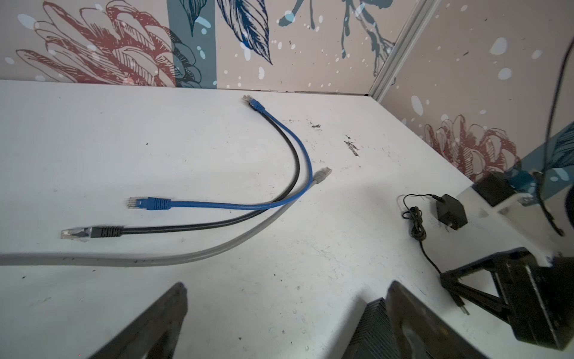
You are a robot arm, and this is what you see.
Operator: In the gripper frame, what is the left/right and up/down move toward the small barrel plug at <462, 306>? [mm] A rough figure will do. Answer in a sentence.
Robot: The alignment correction needed for the small barrel plug at <462, 306> in the gripper's own frame is 231 mm right and 171 mm down.
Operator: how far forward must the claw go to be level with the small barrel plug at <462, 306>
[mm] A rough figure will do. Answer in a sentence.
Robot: In the pointing direction, the distance still to close between the jaws and the small barrel plug at <462, 306> is 98 mm.
